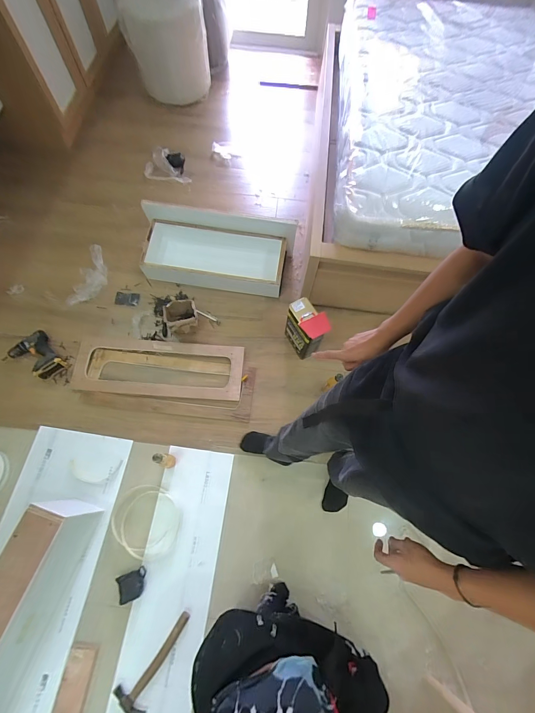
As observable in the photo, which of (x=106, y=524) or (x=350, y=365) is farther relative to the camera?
(x=106, y=524)

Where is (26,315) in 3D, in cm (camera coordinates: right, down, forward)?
(-111.9, -18.8, 144.4)

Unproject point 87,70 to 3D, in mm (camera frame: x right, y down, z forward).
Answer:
(-1127, -1787, 1950)

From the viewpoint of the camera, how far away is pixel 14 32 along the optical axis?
1443 millimetres

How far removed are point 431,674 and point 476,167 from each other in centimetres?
175.3

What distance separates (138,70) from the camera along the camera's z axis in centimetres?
197.4

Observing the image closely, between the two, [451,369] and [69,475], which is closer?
[451,369]

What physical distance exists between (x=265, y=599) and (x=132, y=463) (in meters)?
0.677

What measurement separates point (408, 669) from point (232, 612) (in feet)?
2.280

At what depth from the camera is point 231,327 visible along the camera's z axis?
149.0 cm

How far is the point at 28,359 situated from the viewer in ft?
4.488

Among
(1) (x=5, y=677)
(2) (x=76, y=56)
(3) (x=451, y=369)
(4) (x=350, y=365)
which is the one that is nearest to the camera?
(3) (x=451, y=369)

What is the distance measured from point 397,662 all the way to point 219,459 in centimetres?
91.4

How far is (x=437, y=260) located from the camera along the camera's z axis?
3.751 feet

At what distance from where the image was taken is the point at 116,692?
0.980 metres

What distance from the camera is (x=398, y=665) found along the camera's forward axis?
1055 millimetres

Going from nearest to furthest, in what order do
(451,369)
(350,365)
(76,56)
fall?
(451,369)
(350,365)
(76,56)

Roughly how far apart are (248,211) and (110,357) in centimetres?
108.3

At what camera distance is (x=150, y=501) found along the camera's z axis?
116.8 cm

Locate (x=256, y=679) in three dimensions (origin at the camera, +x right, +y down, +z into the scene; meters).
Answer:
(-0.025, 0.736, 0.711)

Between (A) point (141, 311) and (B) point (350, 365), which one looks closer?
(B) point (350, 365)

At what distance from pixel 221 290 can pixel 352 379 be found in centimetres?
113.4

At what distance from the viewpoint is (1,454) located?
1222mm
